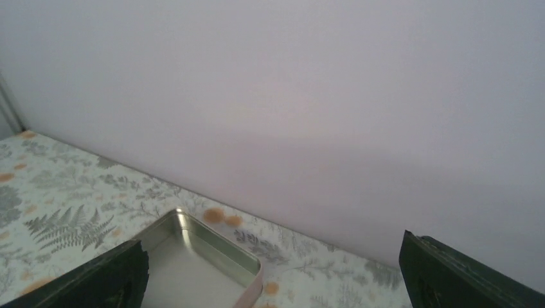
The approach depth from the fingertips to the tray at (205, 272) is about 22.3 centimeters.
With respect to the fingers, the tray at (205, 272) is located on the left.
